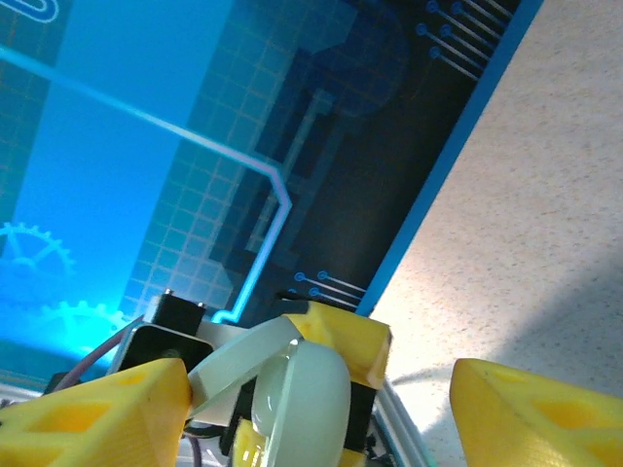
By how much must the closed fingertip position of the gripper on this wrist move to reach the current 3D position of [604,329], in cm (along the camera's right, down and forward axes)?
(24.5, 4.3, 22.5)

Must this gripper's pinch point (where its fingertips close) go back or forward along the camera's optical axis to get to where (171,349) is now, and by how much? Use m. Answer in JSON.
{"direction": "forward", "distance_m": 0.085}

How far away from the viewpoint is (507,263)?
439mm

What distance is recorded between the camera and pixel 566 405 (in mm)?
70

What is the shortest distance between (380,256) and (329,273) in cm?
10.2

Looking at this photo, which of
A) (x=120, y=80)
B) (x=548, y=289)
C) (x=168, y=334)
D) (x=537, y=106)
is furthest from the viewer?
(x=120, y=80)

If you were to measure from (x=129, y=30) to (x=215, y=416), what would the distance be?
55.9cm

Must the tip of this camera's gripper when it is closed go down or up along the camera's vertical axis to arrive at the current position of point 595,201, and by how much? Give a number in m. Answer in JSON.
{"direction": "up", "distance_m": 0.069}

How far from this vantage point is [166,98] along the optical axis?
1.880ft

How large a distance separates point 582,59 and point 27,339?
928mm

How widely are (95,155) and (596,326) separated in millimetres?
663

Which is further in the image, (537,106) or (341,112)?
(341,112)

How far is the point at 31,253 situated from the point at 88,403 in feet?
2.230

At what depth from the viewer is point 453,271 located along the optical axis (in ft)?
1.704

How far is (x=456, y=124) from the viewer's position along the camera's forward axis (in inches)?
26.33

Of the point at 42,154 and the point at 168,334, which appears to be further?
the point at 42,154

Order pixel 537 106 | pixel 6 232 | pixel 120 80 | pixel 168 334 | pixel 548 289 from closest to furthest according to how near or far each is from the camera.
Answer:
pixel 168 334 < pixel 548 289 < pixel 537 106 < pixel 120 80 < pixel 6 232

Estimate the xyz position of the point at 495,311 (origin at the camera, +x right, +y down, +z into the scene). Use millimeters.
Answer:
(206, 84, 427)

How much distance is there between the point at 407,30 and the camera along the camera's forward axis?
0.606m

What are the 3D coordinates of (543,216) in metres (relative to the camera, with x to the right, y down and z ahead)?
(0.254, -0.023, 0.416)

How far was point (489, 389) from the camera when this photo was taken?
7.4cm

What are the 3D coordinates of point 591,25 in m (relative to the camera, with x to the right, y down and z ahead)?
(0.337, -0.257, 0.458)

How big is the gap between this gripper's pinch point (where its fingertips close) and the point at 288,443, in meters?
0.021

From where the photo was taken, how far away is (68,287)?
63.9 cm

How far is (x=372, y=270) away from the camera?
2.404 feet

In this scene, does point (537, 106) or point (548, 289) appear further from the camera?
point (537, 106)

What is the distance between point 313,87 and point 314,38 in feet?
0.232
